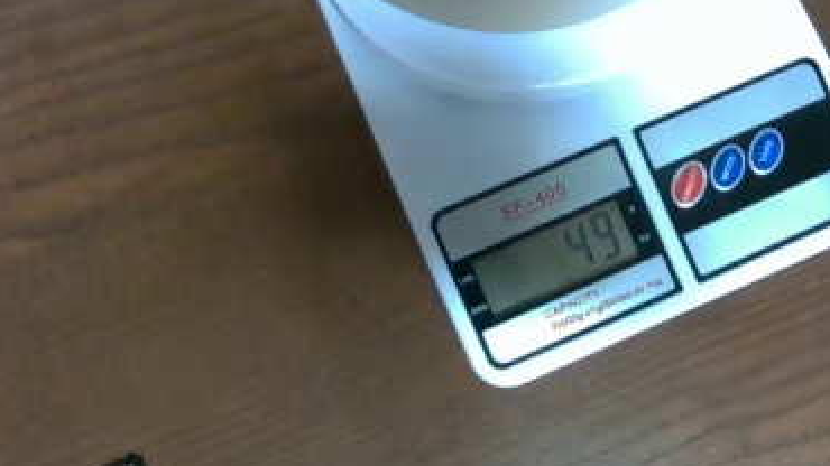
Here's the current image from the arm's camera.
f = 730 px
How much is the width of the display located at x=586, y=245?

1.9 centimeters

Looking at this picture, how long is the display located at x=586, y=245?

5.1 centimeters

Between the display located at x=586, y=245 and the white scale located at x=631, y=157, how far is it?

3.3 centimeters

